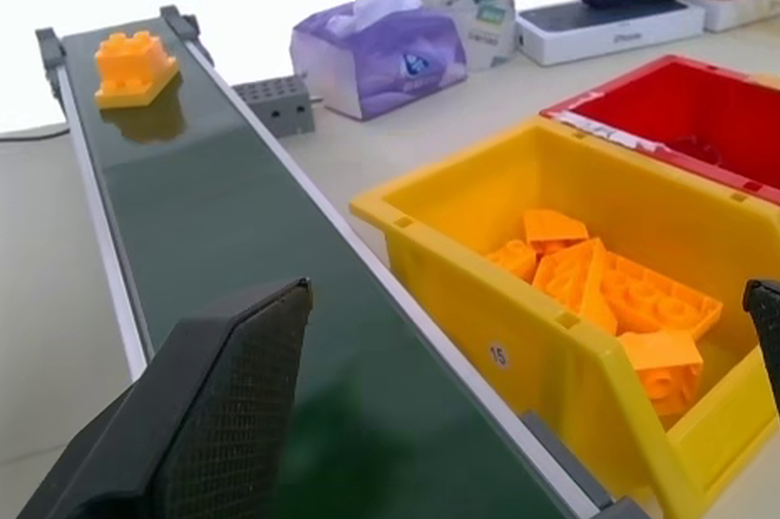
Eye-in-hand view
How wide does the hand have to open to take the block? In cm, please.
About 5.1 centimetres.
Can you tell how far the block is from the camera? In cm, please.
About 42.6 centimetres.
